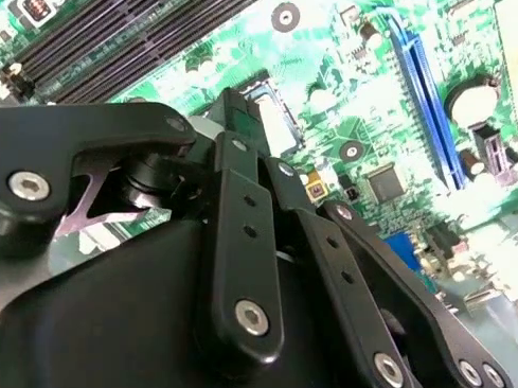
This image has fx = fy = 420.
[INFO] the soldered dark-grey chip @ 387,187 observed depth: 22.1 centimeters
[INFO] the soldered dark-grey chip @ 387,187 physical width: 1.5 centimeters
